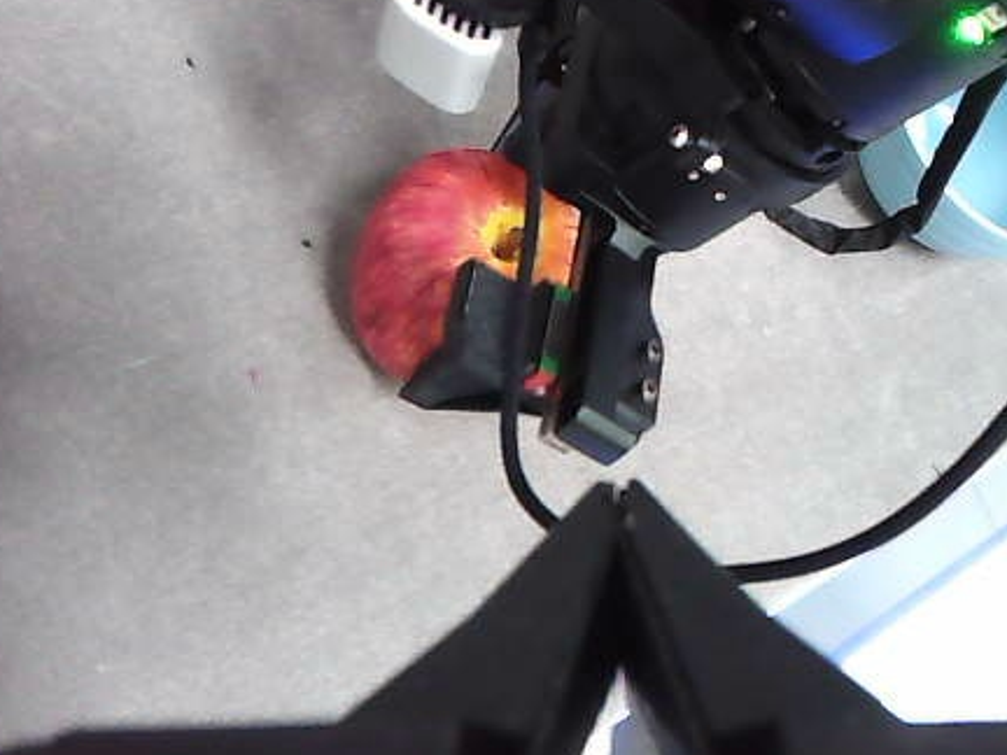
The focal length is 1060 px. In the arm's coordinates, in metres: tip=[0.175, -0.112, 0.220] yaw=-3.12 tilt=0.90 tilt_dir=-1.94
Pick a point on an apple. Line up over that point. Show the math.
Apple: pixel (448, 262)
Spot straight below the gripper: (287, 713)
Offset right in the image ≈ 0.023 m
Offset up in the image ≈ 0.125 m
Image right, in the arm's axes = (cos(yaw), sin(yaw)) = (cos(-3.12), sin(-3.12)) = (-1.000, -0.022)
Image up, in the arm's axes = (-sin(yaw), cos(yaw)) = (0.022, -1.000)
Move = offset right × image right + offset up × image up = 0.023 × (-1.000, -0.022) + 0.125 × (0.022, -1.000) = (-0.020, -0.126) m
Target = tip + move = (0.175, -0.112) + (-0.020, -0.126) = (0.155, -0.238) m
Distance to move = √((-0.020)² + (-0.126)²) = 0.128 m
Already lined up (within 0.02 m)? 0.128 ≥ 0.02, so no
